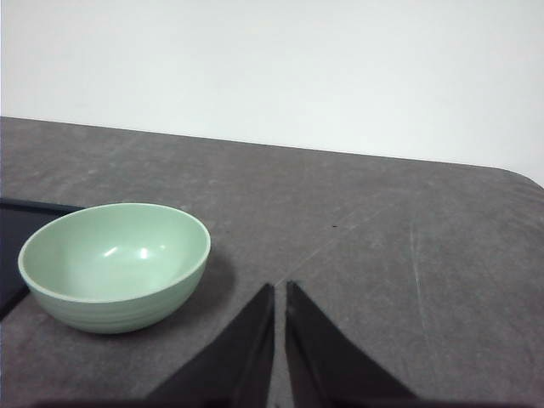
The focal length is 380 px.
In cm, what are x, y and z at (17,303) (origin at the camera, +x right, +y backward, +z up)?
(-21.0, -30.8, -8.1)

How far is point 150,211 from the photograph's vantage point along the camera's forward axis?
0.361m

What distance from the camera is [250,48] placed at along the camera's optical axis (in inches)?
26.07

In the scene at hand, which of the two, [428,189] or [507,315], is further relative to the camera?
[428,189]

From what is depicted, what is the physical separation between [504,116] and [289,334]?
2.451ft

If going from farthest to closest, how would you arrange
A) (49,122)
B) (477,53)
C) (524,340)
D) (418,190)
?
(49,122) → (477,53) → (418,190) → (524,340)

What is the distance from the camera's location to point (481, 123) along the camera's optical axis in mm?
708

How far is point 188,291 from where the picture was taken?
0.287 m

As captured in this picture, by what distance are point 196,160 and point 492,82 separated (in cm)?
52.9

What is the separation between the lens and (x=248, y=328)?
92 mm

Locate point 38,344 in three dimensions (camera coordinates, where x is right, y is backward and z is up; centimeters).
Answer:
(-17.2, -27.5, -10.1)

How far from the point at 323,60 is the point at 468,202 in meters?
0.334

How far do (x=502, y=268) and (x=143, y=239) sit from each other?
0.382m

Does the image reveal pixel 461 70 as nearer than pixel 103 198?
No

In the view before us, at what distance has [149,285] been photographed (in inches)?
13.54

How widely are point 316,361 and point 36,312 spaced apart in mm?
305

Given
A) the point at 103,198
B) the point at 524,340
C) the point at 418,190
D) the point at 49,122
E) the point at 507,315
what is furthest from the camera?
the point at 49,122

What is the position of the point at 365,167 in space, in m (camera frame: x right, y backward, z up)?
(0.153, -0.680, 0.064)

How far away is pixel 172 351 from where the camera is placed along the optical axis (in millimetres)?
283

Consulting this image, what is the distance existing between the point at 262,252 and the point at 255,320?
1.020ft

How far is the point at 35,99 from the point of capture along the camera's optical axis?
2.334ft

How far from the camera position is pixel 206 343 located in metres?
0.292

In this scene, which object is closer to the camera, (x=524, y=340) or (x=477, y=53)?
(x=524, y=340)
